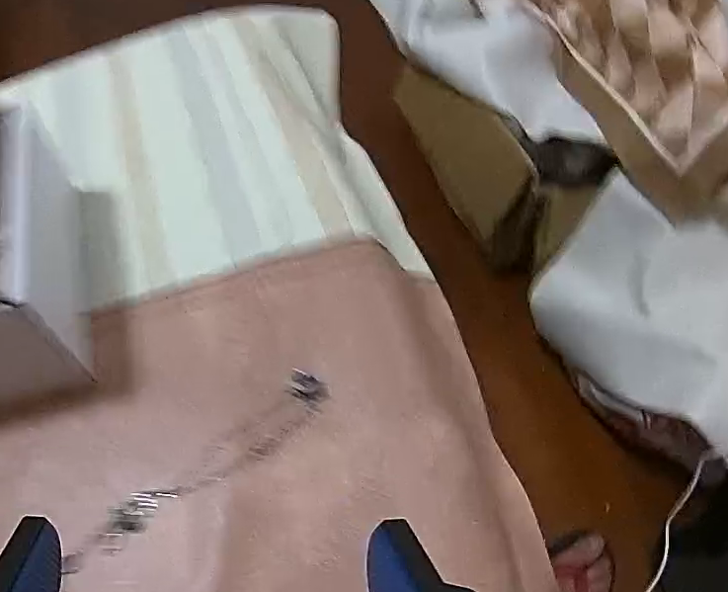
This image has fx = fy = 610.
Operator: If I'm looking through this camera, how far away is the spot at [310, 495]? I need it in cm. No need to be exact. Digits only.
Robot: 22
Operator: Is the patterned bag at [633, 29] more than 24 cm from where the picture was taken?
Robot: yes
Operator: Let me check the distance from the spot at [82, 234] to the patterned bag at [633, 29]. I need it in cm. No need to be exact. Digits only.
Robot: 61
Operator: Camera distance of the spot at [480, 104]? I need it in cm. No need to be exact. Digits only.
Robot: 69
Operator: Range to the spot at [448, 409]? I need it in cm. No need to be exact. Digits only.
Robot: 24
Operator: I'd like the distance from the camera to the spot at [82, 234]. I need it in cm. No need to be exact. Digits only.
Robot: 28
